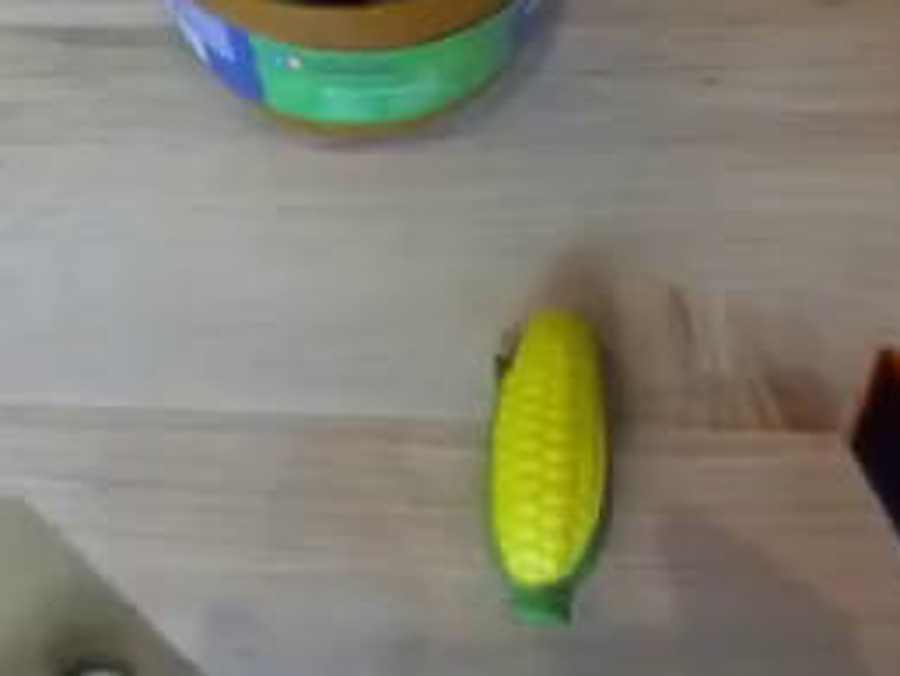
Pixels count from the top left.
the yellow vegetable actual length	4 inches
